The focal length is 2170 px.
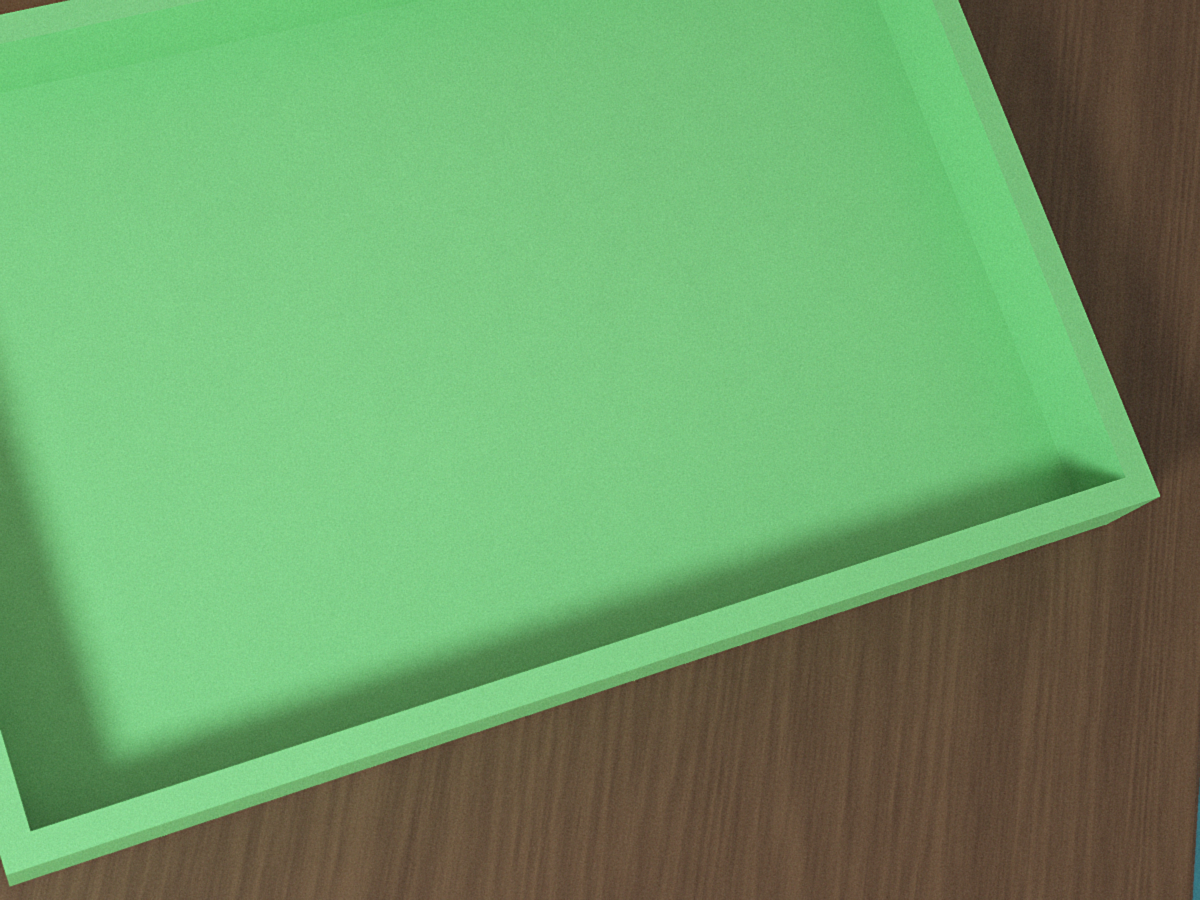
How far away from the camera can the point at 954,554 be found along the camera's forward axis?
21.09 inches

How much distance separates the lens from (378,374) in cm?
54.3

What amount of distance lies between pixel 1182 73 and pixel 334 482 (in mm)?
278

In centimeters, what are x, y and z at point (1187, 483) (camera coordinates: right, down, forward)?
(16.0, 0.9, 59.2)

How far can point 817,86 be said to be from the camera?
59.4 centimetres

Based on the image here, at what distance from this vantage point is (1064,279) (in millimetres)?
564

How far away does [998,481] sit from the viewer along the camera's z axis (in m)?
0.574

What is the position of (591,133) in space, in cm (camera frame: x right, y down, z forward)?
(-0.2, -8.4, 57.4)

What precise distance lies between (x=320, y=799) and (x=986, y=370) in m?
0.210

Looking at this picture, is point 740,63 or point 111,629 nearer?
point 111,629

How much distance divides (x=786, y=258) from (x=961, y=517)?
83 mm

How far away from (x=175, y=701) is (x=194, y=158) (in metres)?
0.138

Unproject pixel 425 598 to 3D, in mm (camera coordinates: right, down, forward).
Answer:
(-43, 36, 530)

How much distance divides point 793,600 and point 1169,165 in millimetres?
190

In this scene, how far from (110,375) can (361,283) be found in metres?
0.067

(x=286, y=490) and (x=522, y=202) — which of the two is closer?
(x=286, y=490)

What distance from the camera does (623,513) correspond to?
548 millimetres

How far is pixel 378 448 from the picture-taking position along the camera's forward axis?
0.537 meters

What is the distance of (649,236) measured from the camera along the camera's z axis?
1.870 feet

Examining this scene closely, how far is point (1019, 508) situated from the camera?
0.574 meters
